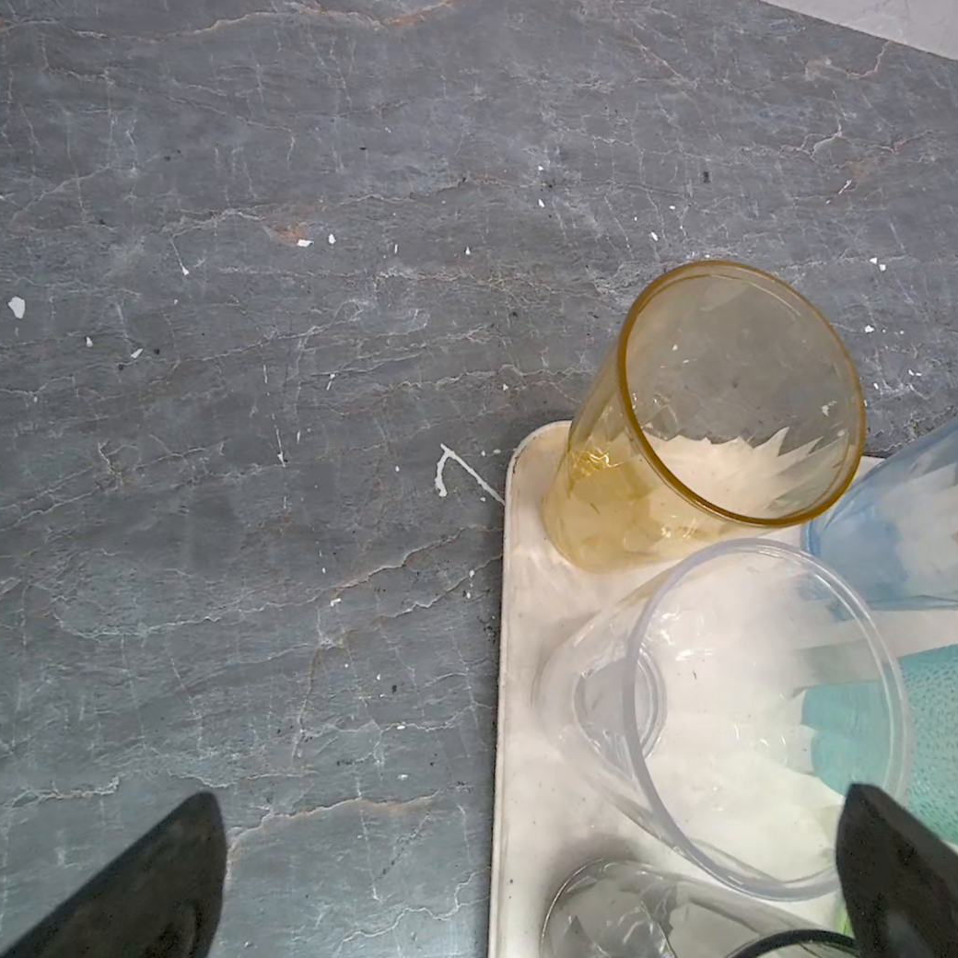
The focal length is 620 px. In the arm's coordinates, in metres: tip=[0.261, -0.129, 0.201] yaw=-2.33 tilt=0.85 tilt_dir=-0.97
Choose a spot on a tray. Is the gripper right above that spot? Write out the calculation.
Tray: at (556, 824)
Spot straight below the gripper: (422, 770)
Offset right in the picture ≈ 0.059 m
Offset up in the picture ≈ -0.021 m
Picture right, in the arm's axes = (cos(yaw), sin(yaw)) = (cos(-2.33), sin(-2.33)) = (-0.688, -0.725)
Picture up, in the arm's axes = (-sin(yaw), cos(yaw)) = (0.725, -0.688)
Move = offset right · picture right + offset up · picture up = 0.059 · (-0.688, -0.725) + (-0.021) · (0.725, -0.688) = (-0.056, -0.028) m
Goal = tip + move = (0.261, -0.129) + (-0.056, -0.028) = (0.205, -0.157) m
Length of the move = √((-0.056)² + (-0.028)²) = 0.063 m
Lined up (within 0.02 m)? 0.063 ≥ 0.02, so no
